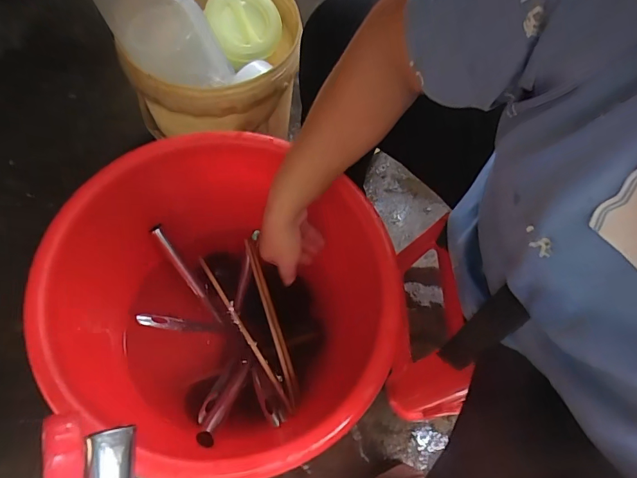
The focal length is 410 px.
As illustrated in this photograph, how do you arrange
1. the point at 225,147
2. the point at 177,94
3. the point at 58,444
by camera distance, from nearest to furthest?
the point at 58,444 → the point at 225,147 → the point at 177,94

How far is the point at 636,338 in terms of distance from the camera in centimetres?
22.6

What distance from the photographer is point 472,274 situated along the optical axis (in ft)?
1.333

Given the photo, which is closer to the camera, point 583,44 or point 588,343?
point 583,44

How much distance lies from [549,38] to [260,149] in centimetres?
36.1

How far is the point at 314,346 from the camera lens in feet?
2.187

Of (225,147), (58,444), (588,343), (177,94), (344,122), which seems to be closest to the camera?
(58,444)

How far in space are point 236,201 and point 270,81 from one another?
7.53 inches

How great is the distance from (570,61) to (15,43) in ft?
4.406

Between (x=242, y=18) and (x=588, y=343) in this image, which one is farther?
(x=242, y=18)

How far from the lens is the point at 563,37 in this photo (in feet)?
0.678

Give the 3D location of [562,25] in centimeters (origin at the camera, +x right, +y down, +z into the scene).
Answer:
(12.0, -10.6, 20.4)

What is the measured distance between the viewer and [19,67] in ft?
3.282

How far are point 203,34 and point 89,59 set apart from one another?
21.51 inches

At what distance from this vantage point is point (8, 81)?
0.987m

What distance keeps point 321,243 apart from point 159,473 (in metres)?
0.341

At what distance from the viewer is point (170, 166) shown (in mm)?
525

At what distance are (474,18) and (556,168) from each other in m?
0.112

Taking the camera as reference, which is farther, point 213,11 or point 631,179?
point 213,11

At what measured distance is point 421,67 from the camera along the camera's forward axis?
0.320 metres

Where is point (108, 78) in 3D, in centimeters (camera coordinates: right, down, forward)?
(-51.6, -39.6, 99.5)

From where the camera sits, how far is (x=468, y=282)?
0.411 meters

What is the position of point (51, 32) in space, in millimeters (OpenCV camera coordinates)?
(-676, -523, 1019)
